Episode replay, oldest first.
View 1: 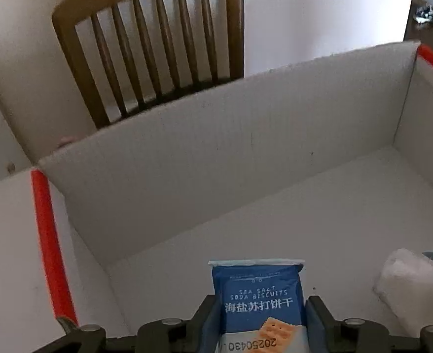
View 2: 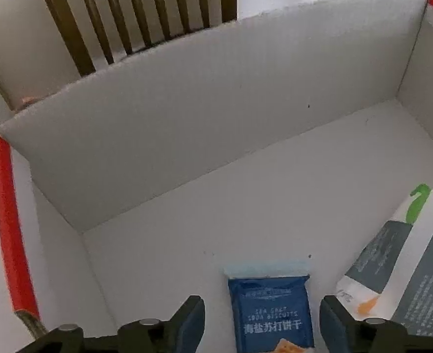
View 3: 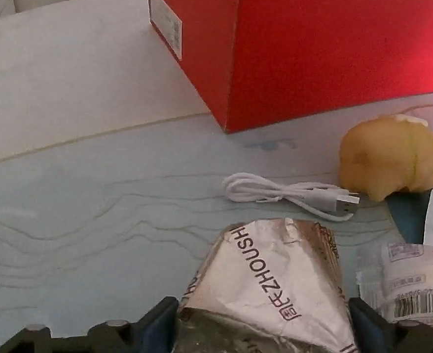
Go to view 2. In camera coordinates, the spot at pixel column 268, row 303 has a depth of 19.1 centimeters.
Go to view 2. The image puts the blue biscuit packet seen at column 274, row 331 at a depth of 18.0 centimeters.
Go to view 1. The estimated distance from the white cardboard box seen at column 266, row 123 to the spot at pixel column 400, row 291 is 13.4 centimeters.
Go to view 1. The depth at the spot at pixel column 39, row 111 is 96.2 centimeters.
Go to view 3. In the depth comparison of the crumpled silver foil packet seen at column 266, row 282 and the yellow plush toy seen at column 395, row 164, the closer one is the crumpled silver foil packet.
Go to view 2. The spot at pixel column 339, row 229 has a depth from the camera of 22.6 centimeters.
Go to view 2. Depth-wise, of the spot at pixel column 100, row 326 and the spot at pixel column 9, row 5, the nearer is the spot at pixel column 100, row 326.
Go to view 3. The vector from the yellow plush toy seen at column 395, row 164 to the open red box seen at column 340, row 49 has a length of 9.0 centimeters.
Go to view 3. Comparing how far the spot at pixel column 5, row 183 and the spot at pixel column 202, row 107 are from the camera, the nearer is the spot at pixel column 5, row 183.
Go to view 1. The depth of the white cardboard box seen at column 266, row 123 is 23.6 centimeters.
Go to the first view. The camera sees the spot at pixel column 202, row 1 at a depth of 85.1 centimeters.
